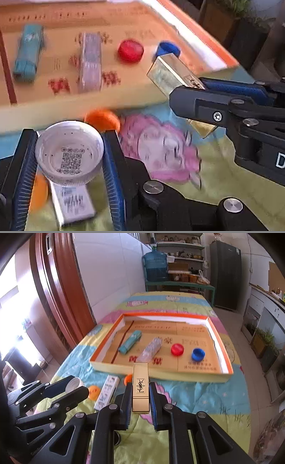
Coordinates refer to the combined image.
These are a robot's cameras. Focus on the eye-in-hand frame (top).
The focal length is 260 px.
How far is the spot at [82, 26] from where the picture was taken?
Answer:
~31.8 cm
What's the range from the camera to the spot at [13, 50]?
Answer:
~25.2 cm
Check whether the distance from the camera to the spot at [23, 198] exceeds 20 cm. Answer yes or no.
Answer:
no
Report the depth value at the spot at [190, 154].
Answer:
~24.2 cm
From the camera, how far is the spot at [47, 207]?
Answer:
~16.9 cm
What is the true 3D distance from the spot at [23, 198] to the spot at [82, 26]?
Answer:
~28.0 cm
